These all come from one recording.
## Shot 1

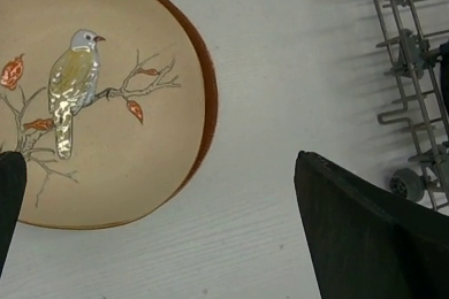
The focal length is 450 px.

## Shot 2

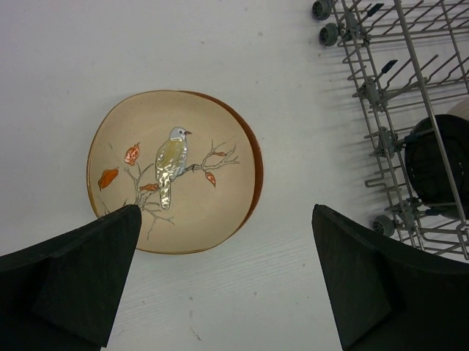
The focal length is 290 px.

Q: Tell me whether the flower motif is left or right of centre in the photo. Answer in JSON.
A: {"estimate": "left"}
